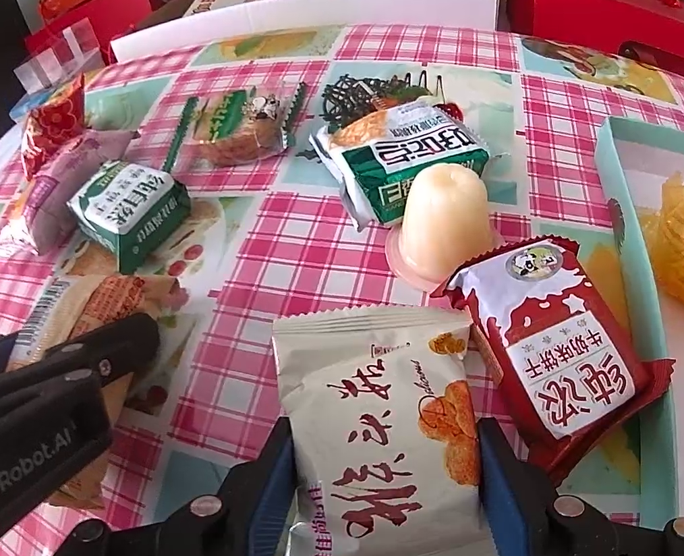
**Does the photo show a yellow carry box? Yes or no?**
No

**how far behind the pale jelly cup at (446,220), depth-wise, is pixel (376,214)? No need to be exact. If something is missing from the image, reply None.**
That's about 1 inch.

**Depth to the desk at (253,274), please. No need to be exact. If something is missing from the image, reply None.**
The depth is 7 inches.

**Can you see the shallow mint-rimmed white tray? Yes or no?**
Yes

